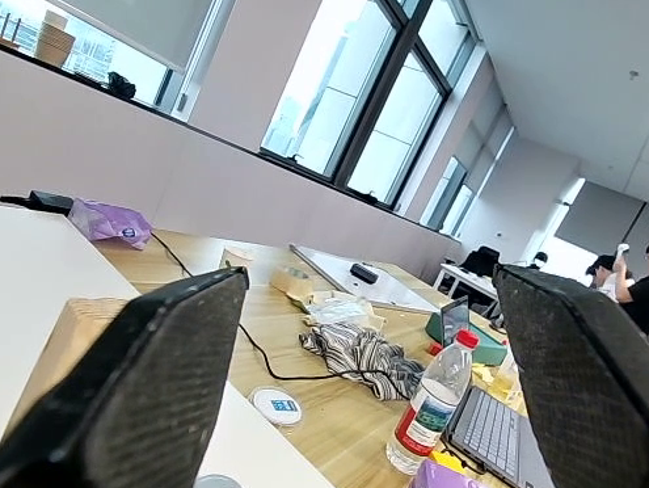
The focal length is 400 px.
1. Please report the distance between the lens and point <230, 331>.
Around 9 cm.
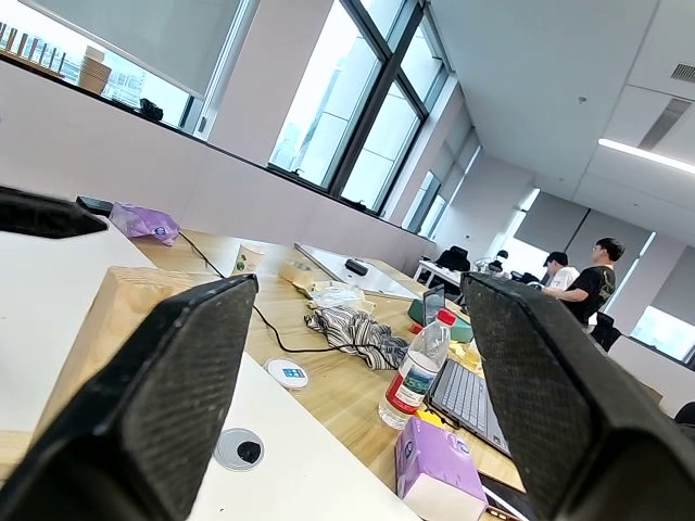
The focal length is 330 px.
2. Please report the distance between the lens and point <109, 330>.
Around 17 cm.
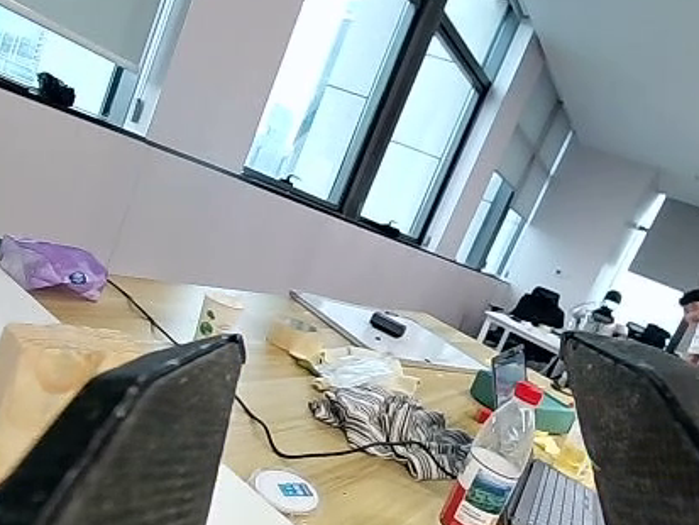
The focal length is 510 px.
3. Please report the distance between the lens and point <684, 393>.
Around 6 cm.
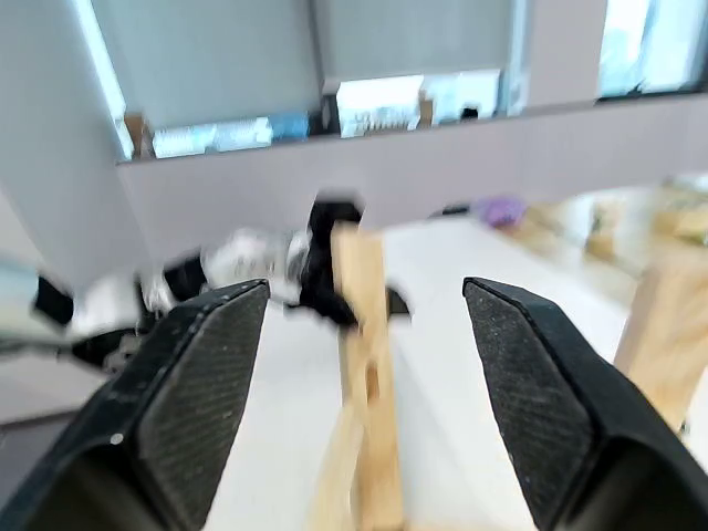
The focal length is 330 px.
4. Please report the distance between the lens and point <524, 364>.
Around 7 cm.
